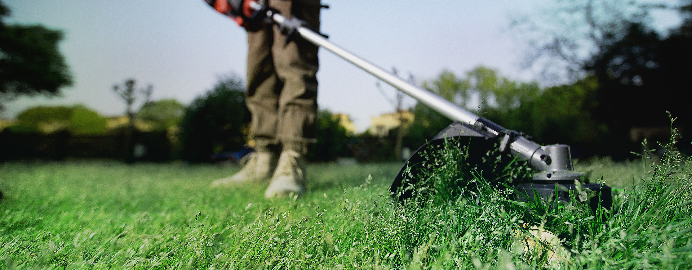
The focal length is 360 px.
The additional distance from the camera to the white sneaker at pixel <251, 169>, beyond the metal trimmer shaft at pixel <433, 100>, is 21.5 in.
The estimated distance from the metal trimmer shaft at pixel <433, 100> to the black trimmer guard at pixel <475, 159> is 7.0 in.
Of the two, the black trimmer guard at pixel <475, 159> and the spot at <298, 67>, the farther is the spot at <298, 67>.
